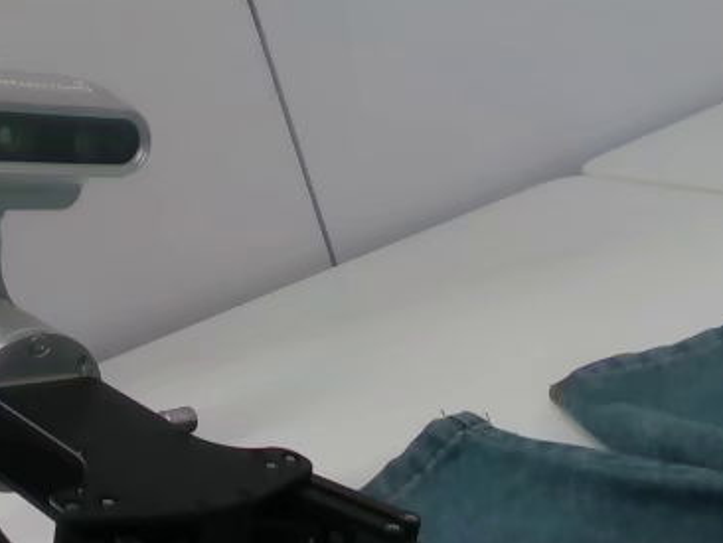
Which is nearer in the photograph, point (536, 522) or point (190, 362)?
point (536, 522)

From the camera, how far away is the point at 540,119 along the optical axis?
950mm

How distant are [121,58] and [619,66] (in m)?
0.391

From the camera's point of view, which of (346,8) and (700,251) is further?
(346,8)

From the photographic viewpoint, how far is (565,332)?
63.9 centimetres

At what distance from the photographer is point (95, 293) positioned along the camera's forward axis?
861 millimetres

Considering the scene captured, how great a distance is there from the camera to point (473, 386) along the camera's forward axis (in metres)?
0.608

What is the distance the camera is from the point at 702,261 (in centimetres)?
67.7

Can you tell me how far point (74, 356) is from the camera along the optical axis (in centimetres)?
42.7

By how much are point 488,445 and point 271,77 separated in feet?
1.410

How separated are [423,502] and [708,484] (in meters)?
0.125

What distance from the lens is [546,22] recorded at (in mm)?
934

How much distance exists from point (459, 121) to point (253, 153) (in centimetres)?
16.3

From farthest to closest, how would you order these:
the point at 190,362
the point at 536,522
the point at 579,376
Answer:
the point at 190,362 → the point at 579,376 → the point at 536,522

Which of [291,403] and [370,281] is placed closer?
[291,403]

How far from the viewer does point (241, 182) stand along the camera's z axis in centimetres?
87.9

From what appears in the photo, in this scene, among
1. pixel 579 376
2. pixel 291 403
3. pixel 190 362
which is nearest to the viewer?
pixel 579 376

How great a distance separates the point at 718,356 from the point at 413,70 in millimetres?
427

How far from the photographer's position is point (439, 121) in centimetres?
92.2

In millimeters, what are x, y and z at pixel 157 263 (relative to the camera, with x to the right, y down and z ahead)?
(-150, -6, 871)

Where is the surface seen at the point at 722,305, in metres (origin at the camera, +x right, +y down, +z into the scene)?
(0.179, 0.017, 0.611)

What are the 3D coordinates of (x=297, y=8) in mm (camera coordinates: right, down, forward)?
(-46, -188, 865)

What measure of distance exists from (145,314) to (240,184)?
0.119 metres
